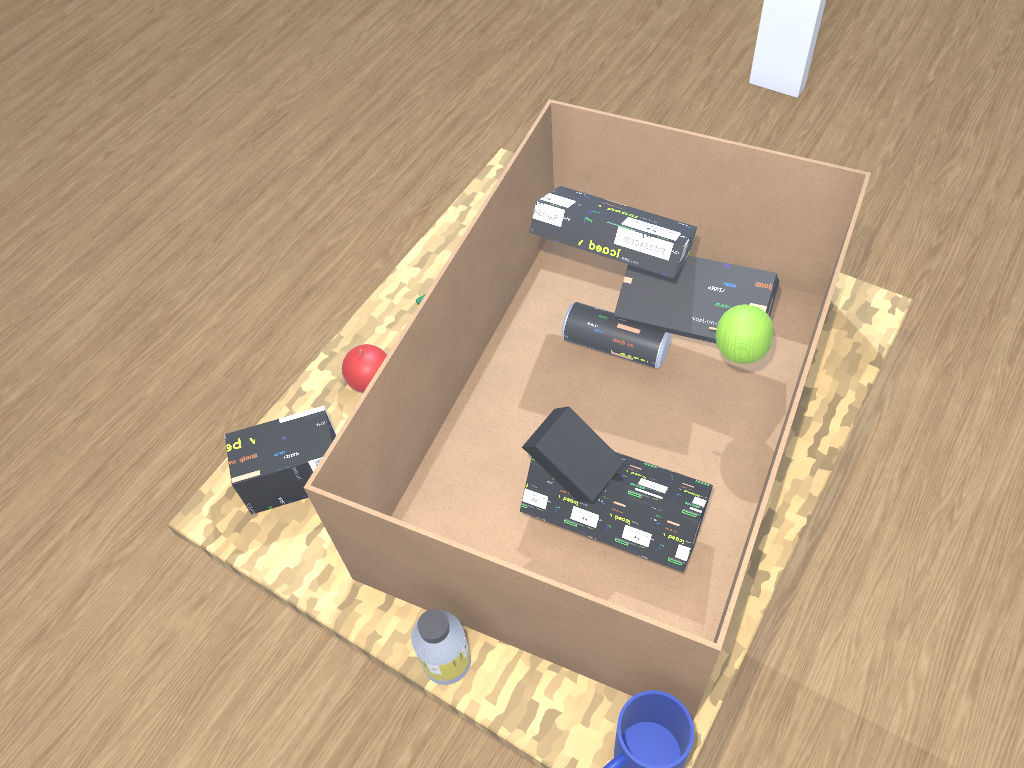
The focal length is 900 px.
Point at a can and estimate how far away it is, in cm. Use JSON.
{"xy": [614, 335], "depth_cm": 113.2}
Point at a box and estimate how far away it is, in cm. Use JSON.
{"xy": [278, 458], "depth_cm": 102.9}
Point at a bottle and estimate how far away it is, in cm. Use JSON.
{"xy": [441, 647], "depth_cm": 87.7}
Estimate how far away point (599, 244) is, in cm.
101.7
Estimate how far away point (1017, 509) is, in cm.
202.4
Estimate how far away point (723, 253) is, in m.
1.219
